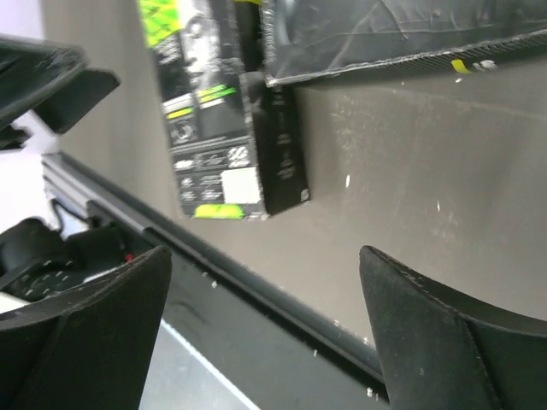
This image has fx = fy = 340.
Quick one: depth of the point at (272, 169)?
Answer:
Approximately 229 mm.
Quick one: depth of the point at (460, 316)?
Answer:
Approximately 75 mm.
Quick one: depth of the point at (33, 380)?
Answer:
Approximately 63 mm.
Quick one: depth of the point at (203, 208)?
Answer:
Approximately 266 mm.
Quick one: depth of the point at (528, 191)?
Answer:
Approximately 173 mm.
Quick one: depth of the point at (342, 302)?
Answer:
Approximately 267 mm.
